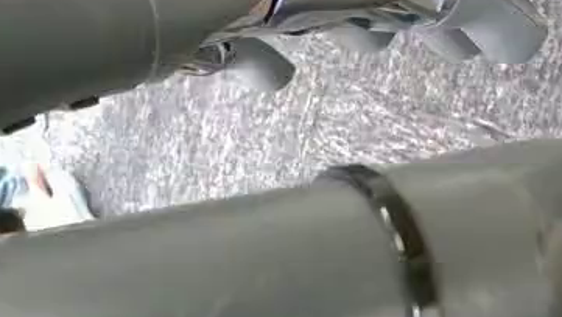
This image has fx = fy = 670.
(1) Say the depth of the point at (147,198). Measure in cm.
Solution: approx. 102.1 centimetres
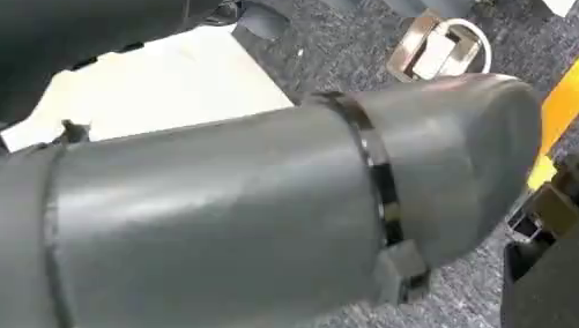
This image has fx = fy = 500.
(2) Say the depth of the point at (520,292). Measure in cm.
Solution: approx. 19.1 centimetres
